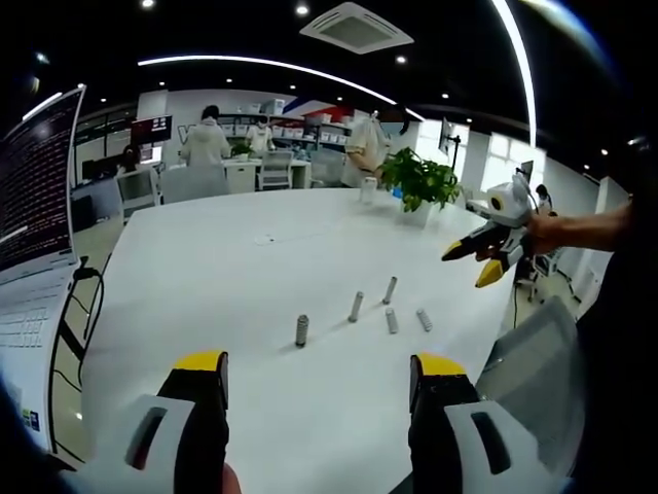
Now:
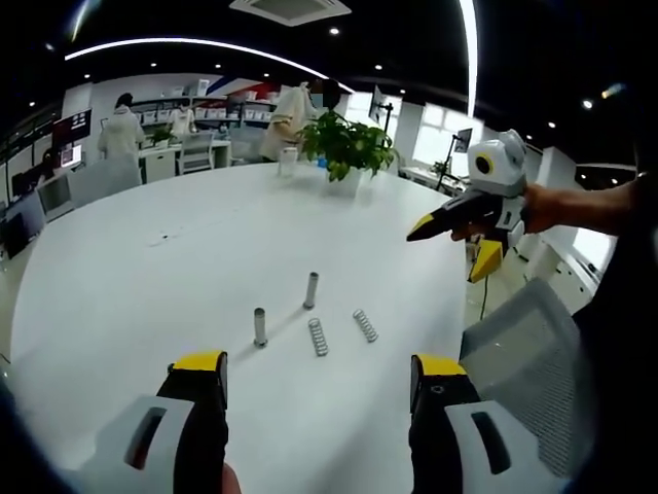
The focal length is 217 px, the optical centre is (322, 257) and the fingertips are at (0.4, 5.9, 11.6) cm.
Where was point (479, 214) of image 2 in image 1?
[497, 241]
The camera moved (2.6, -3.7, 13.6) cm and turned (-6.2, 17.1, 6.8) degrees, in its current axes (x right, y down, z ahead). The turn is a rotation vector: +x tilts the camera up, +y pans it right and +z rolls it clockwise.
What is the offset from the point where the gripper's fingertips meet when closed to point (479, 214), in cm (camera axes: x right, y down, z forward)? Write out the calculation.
Match in image 1: (497, 241)
Lens distortion: too large to triangulate
Depth by eye ≈ 22.7 cm
Right of the camera ≈ 20.6 cm
Down from the camera ≈ -5.6 cm
Offset = (right, down, depth) - fingertips = (20.6, -5.6, 22.7) - (0.4, 5.9, 11.6) = (20.2, -11.5, 11.1) cm
Would closing now pinch that exact spot? no
